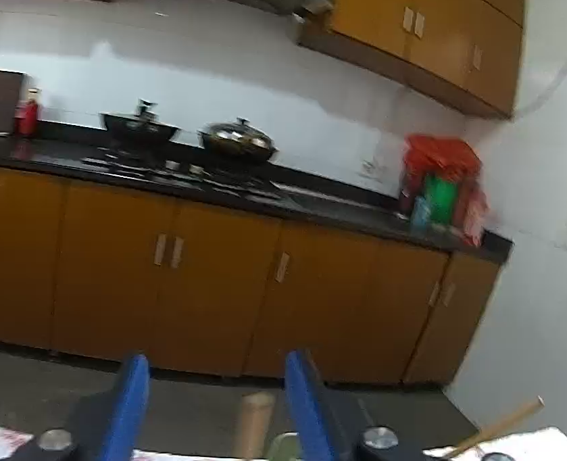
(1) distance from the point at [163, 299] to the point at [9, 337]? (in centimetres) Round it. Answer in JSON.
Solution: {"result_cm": 63}
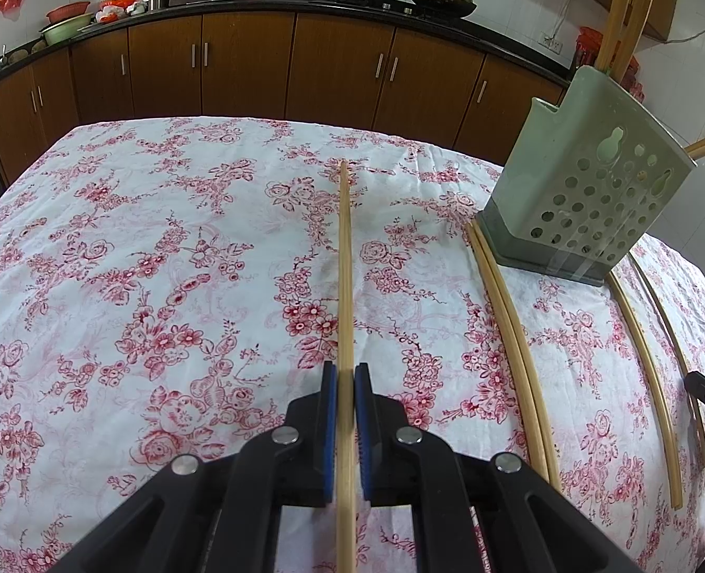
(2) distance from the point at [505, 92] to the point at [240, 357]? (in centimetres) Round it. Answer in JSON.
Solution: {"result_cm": 148}
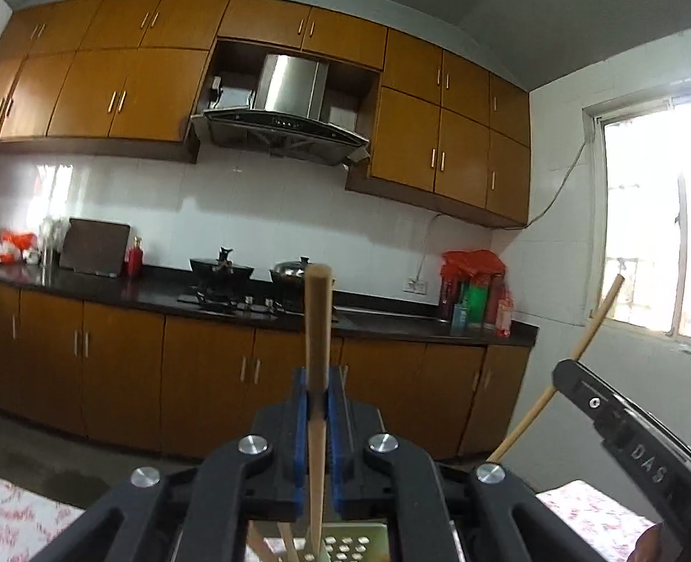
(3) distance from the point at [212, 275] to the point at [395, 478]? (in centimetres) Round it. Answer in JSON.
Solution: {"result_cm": 154}
